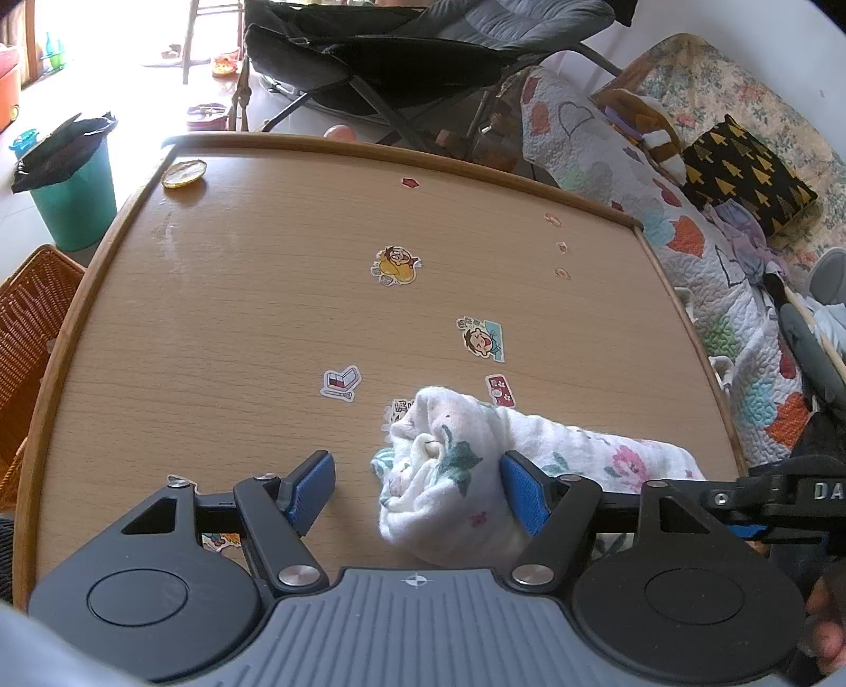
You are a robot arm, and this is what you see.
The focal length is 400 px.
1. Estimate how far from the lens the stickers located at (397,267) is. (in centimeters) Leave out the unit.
23.7
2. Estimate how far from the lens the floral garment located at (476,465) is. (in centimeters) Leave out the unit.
12.8
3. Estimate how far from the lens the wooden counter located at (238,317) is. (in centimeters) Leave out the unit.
18.8
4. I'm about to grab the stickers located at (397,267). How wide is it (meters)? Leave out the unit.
0.027
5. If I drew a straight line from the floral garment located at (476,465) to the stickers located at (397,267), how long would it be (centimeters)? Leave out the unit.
14.7
